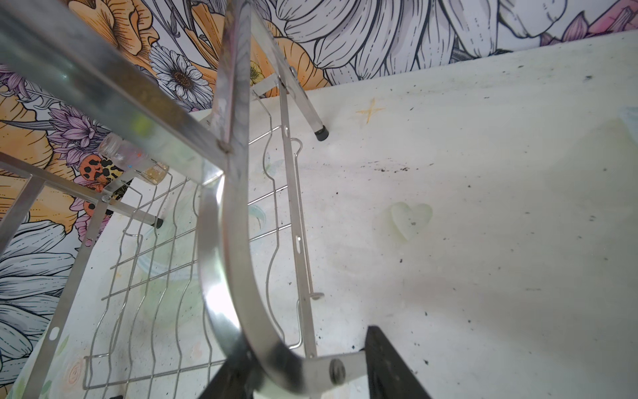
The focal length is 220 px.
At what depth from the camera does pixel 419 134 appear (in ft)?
0.76

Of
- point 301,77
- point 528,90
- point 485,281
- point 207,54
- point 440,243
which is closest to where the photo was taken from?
point 485,281

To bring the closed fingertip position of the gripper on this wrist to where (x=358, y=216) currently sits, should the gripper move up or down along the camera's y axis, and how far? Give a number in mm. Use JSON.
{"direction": "up", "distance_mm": 43}

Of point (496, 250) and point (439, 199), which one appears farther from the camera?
point (439, 199)

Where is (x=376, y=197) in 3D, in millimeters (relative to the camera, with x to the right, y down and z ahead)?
(64, -10, 225)

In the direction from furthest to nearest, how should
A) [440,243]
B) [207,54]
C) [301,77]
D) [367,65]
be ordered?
[207,54] → [301,77] → [367,65] → [440,243]

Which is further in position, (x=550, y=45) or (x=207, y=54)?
(x=207, y=54)

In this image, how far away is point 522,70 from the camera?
215 millimetres

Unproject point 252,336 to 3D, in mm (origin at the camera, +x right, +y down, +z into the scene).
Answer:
(-17, 34, 64)

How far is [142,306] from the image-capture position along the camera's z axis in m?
0.32

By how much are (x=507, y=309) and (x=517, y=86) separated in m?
0.19

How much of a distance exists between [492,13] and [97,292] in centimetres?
66.0

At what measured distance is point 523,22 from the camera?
0.20 metres

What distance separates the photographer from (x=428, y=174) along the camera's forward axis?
0.693ft

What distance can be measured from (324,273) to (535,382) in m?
0.16

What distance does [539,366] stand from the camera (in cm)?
13.7

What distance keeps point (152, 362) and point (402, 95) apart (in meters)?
0.43

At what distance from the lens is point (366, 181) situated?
9.35 inches

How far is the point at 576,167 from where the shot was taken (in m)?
0.17

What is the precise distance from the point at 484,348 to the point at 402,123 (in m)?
0.20

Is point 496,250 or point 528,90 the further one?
point 528,90

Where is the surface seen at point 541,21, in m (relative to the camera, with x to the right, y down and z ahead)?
(0.205, -0.157, 0.201)

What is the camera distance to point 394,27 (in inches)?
9.43

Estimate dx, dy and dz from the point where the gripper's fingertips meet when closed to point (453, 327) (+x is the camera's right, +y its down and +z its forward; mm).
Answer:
(101, 30, 67)

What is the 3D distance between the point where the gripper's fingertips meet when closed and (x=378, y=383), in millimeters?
29

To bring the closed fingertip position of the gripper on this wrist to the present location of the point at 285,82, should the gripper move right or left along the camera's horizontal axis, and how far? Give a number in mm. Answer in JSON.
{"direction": "left", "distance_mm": 29}

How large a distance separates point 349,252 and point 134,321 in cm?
32.6
